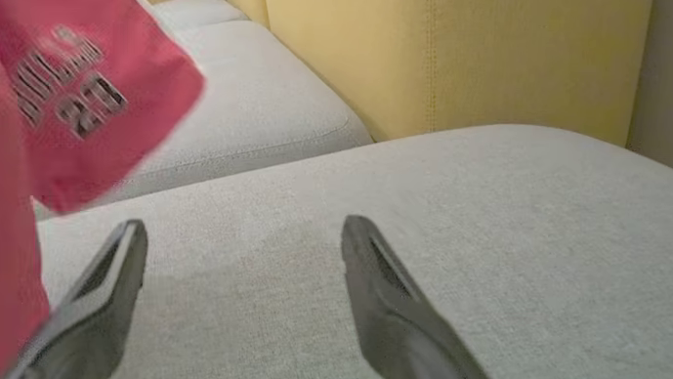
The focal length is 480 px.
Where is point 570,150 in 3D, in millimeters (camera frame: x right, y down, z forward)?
(191, -32, 446)

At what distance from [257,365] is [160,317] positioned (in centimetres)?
7.0

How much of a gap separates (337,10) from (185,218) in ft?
1.856

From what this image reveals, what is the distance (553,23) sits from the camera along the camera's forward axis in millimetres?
607

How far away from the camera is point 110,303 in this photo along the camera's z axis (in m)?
0.079

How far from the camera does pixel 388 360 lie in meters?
0.082

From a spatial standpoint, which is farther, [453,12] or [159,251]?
[453,12]

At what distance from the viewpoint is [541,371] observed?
0.232 metres

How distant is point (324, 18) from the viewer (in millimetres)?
909

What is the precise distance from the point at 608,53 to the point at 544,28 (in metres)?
0.100

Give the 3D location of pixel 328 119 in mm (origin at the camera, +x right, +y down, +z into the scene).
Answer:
(-12, -93, 658)

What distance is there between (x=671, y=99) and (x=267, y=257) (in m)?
0.600

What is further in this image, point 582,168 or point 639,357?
point 582,168

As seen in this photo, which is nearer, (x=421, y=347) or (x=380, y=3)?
(x=421, y=347)

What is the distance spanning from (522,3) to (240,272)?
1.531 feet

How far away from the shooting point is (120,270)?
86 millimetres

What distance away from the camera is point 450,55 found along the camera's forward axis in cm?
60.3

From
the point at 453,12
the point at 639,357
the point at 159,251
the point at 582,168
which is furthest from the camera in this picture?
the point at 453,12

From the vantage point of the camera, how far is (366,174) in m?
0.420

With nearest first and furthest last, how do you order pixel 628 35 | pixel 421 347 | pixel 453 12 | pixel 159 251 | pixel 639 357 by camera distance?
pixel 421 347
pixel 639 357
pixel 159 251
pixel 453 12
pixel 628 35

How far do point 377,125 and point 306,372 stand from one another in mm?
548

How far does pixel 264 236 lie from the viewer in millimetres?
332

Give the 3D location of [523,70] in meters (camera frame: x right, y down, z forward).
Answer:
(0.215, -0.140, 0.622)
